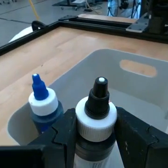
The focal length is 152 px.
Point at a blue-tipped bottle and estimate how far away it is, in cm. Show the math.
Pixel: (41, 101)
Edge pixels: (30, 107), (55, 95)
Apparent size = sqrt((55 - 30)^2 + (107 - 95)^2) = 28 px
True size: about 2.6 cm
Depth = focal length * true size / apparent size = 152 * 2.6 / 28 = 14.1 cm
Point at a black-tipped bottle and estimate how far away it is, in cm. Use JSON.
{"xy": [97, 112], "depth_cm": 9.2}
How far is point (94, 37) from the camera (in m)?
0.50
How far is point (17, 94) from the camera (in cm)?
31.4
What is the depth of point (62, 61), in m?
0.40
